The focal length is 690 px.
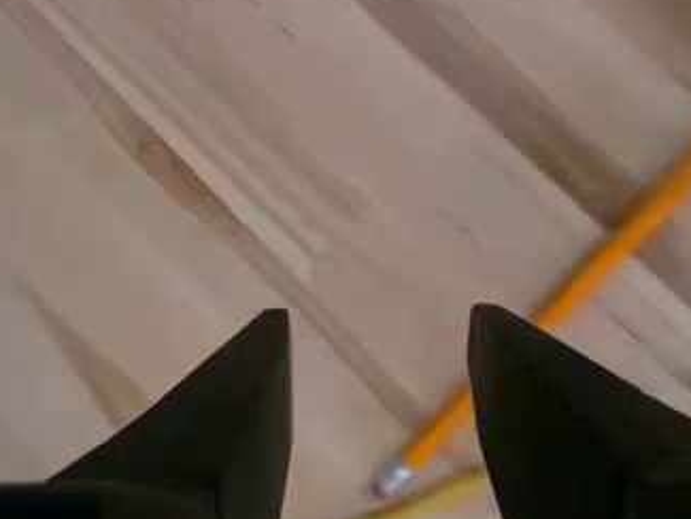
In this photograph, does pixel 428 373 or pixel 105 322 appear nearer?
pixel 428 373

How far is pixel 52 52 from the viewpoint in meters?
0.27

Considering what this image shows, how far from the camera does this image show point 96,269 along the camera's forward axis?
11.26 inches

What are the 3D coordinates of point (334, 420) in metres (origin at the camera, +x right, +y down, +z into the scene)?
(-0.004, 0.059, 0.261)

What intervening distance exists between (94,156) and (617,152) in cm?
19.3

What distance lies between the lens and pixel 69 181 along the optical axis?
27.9cm

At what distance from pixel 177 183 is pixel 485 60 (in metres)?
0.12

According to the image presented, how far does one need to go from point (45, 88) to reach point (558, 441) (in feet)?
0.85

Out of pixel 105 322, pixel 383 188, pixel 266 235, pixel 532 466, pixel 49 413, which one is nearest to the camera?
pixel 532 466

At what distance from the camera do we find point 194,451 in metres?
0.06

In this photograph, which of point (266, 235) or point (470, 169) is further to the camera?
point (266, 235)

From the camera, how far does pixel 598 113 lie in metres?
0.20

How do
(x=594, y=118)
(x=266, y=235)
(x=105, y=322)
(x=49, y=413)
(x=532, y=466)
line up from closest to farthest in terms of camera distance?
1. (x=532, y=466)
2. (x=594, y=118)
3. (x=266, y=235)
4. (x=105, y=322)
5. (x=49, y=413)

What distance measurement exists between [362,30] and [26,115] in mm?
152

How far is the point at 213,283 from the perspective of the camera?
0.27 m

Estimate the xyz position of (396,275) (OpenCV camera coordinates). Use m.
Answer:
(0.017, 0.005, 0.237)

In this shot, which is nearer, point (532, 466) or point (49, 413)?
point (532, 466)

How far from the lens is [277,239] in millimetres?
251

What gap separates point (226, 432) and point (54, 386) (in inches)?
10.94

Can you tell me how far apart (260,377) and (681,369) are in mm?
172

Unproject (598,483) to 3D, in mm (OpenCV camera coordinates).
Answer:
(24, 21, 67)

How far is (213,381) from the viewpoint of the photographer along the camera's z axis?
0.08 meters

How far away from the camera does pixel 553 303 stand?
0.22 meters
